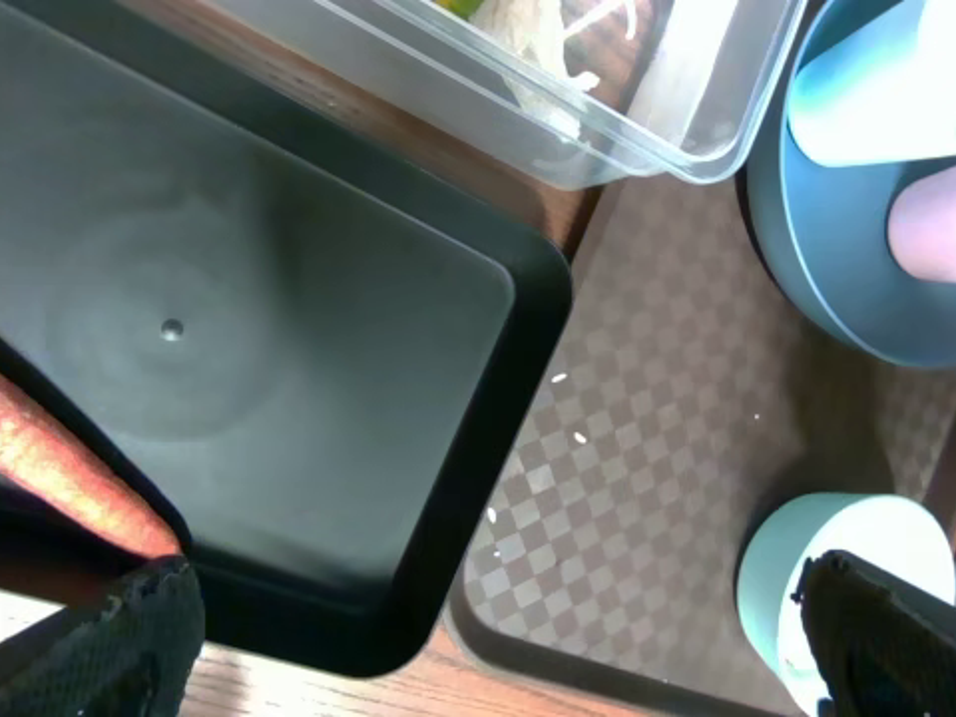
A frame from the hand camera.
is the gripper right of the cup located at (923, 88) no
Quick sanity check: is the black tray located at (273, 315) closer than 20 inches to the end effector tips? yes
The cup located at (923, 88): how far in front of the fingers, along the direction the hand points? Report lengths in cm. ~21.6 centimetres
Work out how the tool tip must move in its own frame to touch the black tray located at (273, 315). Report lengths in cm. left: 9.0 centimetres / down: 2.7 centimetres / forward: 17.3 centimetres
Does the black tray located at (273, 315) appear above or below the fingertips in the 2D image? above
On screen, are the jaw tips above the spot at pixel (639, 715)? yes
